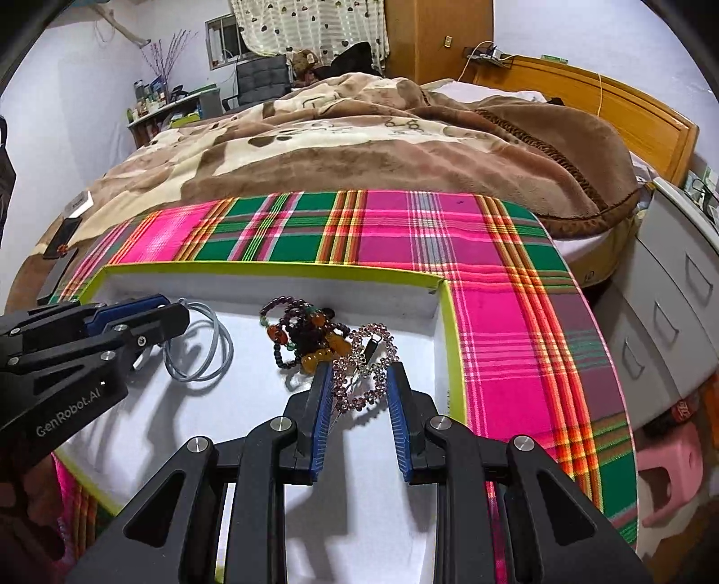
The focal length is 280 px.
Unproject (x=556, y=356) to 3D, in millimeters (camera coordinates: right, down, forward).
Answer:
(122, 34, 136)

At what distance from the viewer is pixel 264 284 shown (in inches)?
6.21

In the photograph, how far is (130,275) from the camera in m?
0.170

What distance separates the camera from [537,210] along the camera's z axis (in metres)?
0.392

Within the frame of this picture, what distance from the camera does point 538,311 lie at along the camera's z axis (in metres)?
0.160

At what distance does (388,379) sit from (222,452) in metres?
0.074

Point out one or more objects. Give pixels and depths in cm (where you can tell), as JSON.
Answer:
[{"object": "rhinestone hair clip", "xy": [363, 373], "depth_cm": 12.9}, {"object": "phone", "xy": [63, 239]}]

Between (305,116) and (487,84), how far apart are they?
128.0 centimetres

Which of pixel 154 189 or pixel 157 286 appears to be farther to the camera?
pixel 154 189

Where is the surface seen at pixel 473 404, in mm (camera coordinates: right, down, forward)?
(58, 52, 124)

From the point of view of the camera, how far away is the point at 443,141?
54.9 centimetres

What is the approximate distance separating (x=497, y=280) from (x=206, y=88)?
8.841ft

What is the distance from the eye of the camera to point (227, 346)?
0.149m

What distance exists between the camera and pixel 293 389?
0.133 metres

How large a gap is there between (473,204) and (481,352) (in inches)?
6.80

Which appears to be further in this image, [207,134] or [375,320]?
[207,134]

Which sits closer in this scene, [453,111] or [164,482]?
[164,482]

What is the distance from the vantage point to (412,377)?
136mm
